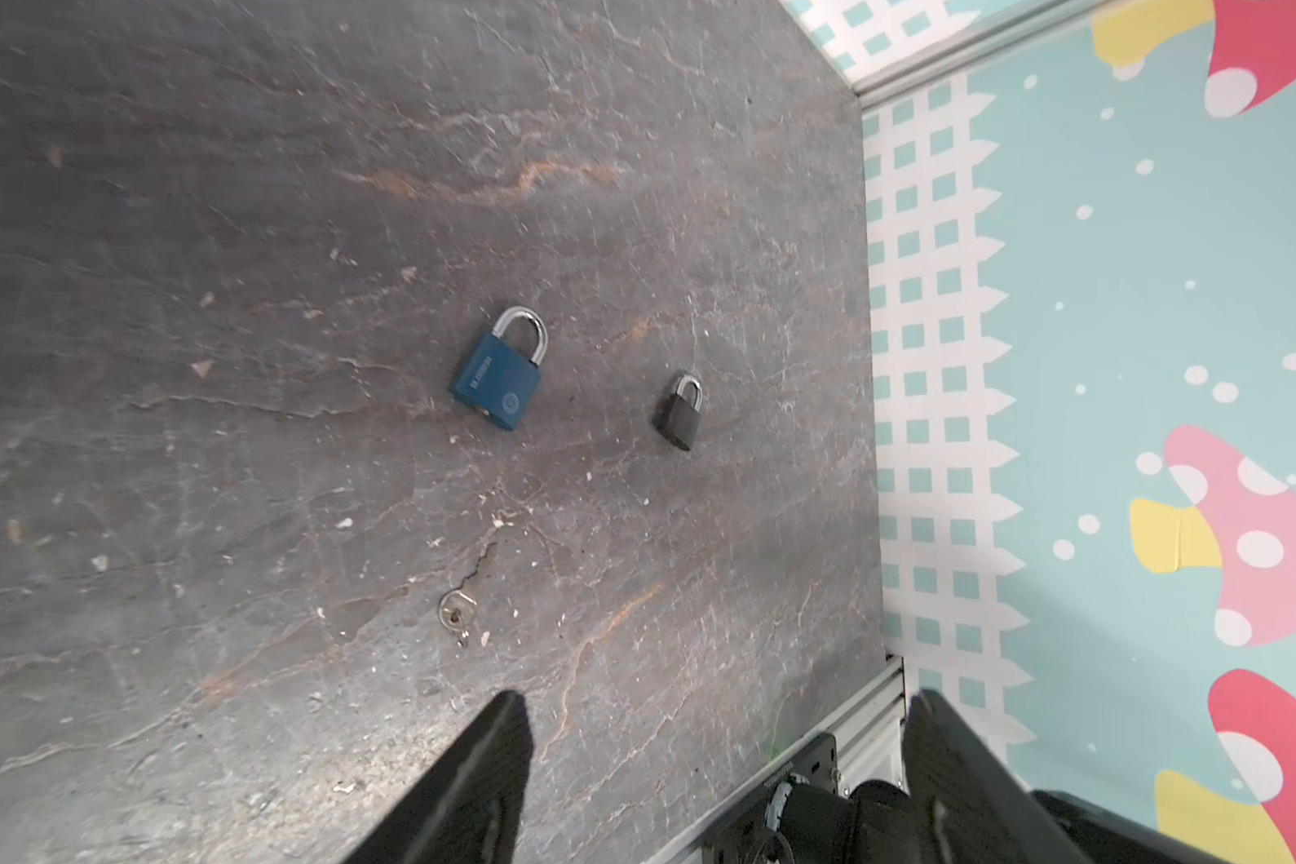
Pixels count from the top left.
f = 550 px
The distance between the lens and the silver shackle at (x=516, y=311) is 303mm.
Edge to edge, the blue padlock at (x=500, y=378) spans 35mm.
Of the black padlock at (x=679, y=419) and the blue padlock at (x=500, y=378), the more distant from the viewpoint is the black padlock.
